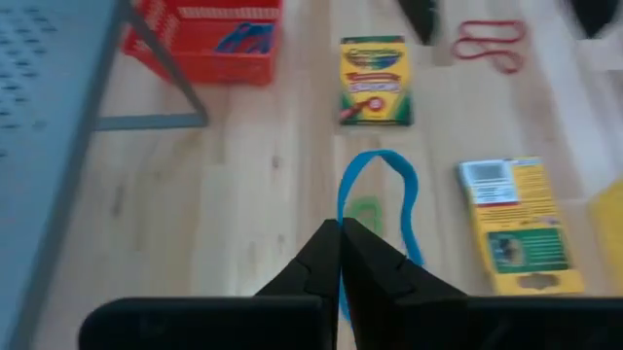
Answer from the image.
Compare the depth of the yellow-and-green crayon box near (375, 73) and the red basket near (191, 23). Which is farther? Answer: the red basket
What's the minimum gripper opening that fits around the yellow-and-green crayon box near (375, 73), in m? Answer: 0.070 meters
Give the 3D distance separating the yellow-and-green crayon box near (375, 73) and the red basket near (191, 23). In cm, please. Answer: 23.3 centimeters
